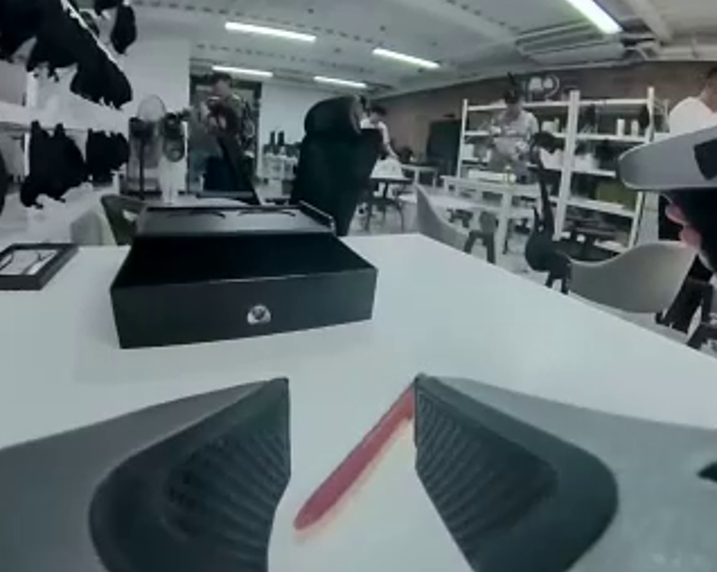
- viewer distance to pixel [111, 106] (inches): 61
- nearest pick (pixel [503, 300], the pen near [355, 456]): pen near [355, 456]
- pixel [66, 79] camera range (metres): 0.92
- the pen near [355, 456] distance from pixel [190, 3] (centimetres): 502
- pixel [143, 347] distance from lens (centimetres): 26
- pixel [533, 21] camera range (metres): 3.09
